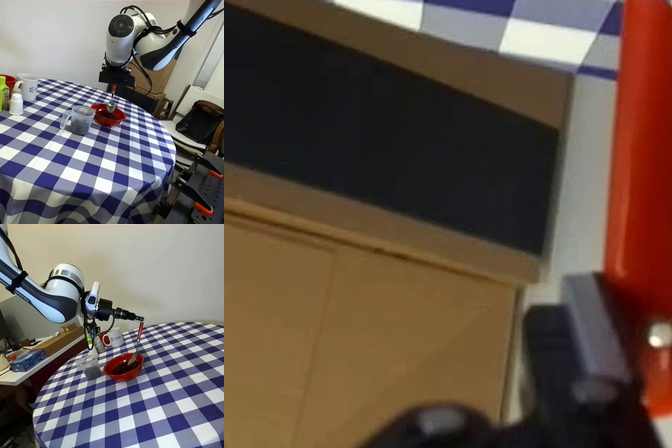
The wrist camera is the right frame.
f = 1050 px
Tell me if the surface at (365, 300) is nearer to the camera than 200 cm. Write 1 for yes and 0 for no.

1

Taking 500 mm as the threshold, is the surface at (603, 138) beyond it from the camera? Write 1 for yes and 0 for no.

1

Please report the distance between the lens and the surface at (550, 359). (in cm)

The surface at (550, 359) sits about 14.3 cm away.

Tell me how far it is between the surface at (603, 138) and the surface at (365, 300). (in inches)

12.3 in or so.

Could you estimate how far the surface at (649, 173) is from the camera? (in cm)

Approximately 15.5 cm.

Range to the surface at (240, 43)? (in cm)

99.4 cm or so.

